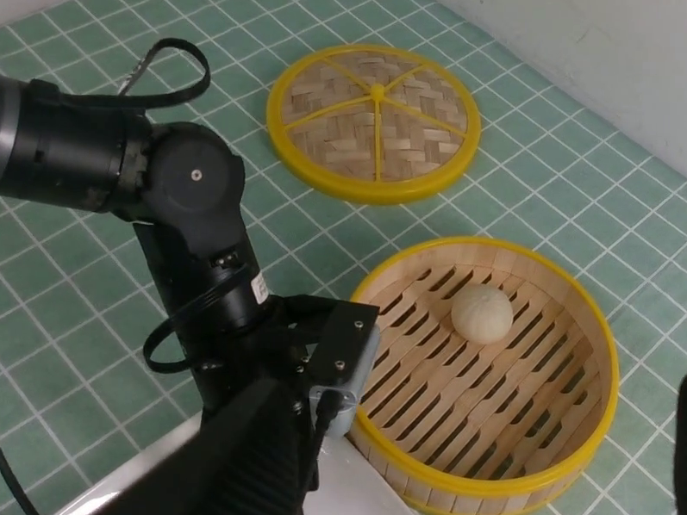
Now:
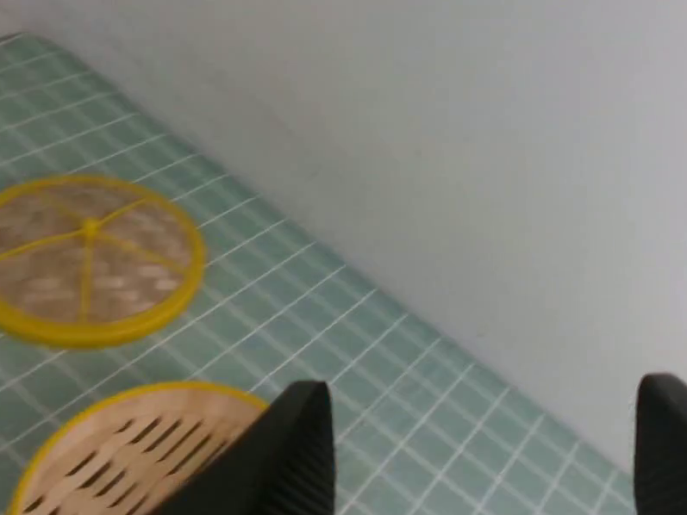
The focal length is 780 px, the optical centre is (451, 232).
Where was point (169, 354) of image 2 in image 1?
[456, 211]
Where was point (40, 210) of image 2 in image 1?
[333, 76]
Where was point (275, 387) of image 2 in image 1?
[555, 248]
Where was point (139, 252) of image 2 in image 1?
[421, 117]
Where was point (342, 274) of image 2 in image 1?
[615, 140]
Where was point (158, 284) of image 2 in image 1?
[441, 147]
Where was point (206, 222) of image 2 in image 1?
[478, 88]
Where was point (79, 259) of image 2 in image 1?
[370, 123]
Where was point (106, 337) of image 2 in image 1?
[399, 195]
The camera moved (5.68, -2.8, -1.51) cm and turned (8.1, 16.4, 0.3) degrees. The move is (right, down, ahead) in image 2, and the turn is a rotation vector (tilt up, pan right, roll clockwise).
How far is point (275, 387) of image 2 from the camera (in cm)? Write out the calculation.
Same point in image 1: (555, 248)
Lens distortion: small
Corrected for the turn = (555, 248) rotated by (-8.1, -16.4, -0.3) degrees = (330, 360)
Parallax in x = 330 - 275 = 55 px
Pixels from centre = 330 - 451 = -121 px
Depth = (focal length * move right - pixels from centre * move ahead) / parallax = (780 * 5.68 - (-121) * (-1.51)) / 55 = (4430.4 - 182.71) / 55 = 4247.69 / 55 = 77.2 cm
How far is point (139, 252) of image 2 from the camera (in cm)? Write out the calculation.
Same point in image 1: (421, 117)
Lens distortion: small
Corrected for the turn = (421, 117) rotated by (-8.1, -16.4, -0.3) degrees = (189, 226)
Parallax in x = 189 - 139 = 50 px
Pixels from centre = 189 - 451 = -262 px
Depth = (focal length * move right - pixels from centre * move ahead) / parallax = (780 * 5.68 - (-262) * (-1.51)) / 50 = (4430.4 - 395.62) / 50 = 4034.78 / 50 = 80.7 cm
